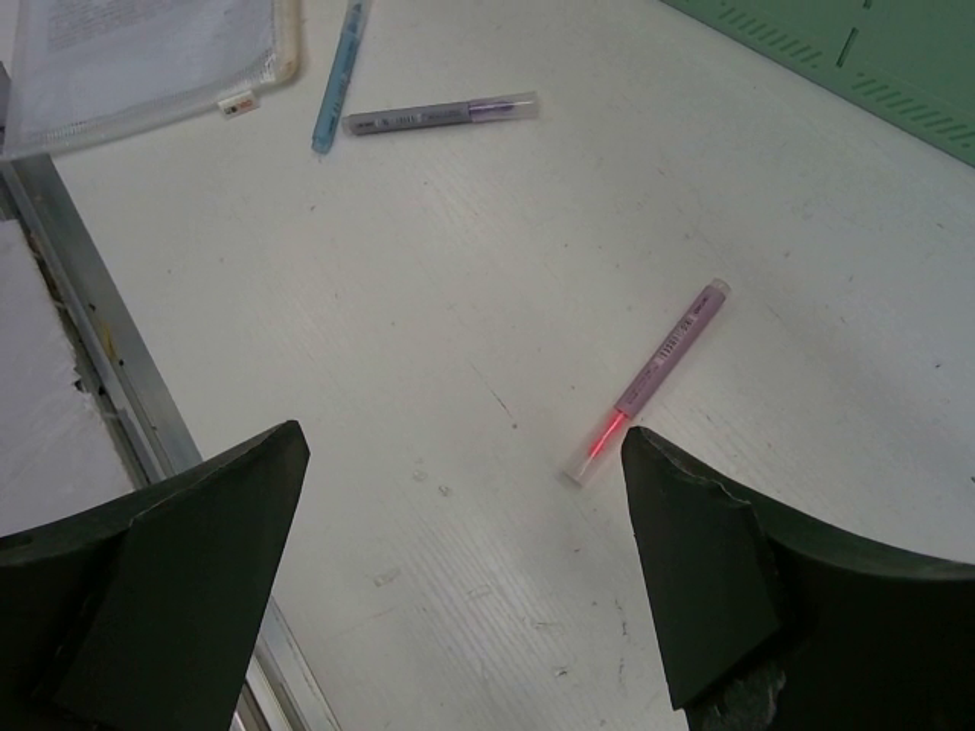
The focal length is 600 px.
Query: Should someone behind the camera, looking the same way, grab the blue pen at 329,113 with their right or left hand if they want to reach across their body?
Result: right
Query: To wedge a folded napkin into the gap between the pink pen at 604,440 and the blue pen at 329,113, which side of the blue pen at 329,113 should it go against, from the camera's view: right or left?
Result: right
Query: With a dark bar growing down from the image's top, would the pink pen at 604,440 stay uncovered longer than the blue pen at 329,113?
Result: yes
